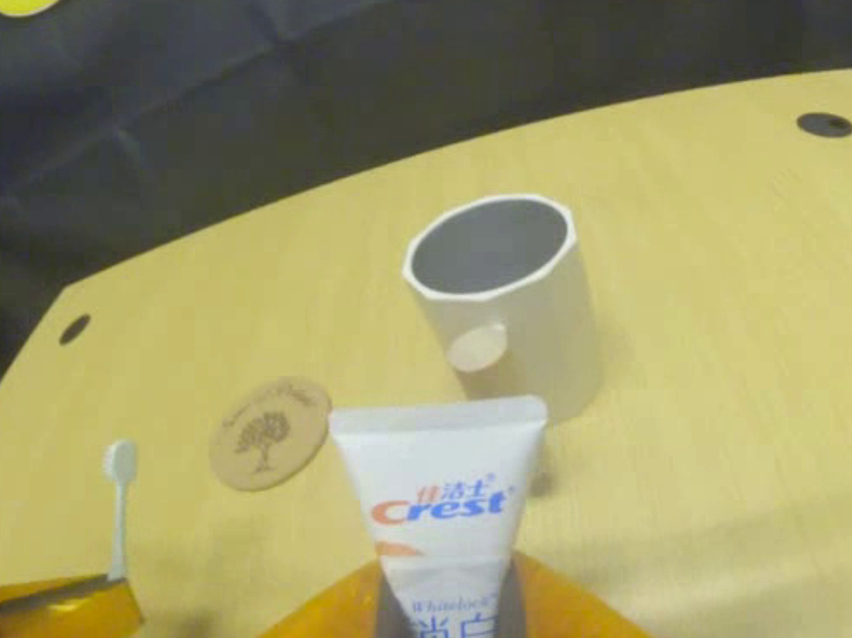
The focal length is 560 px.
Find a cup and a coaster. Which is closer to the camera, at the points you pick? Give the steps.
Cup: at (504, 304), depth ≈ 20.7 cm
Coaster: at (269, 433), depth ≈ 33.3 cm
Comparison: 20.7 < 33.3
Answer: cup
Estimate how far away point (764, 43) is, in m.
0.496
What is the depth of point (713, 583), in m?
0.183
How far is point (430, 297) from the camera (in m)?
0.219
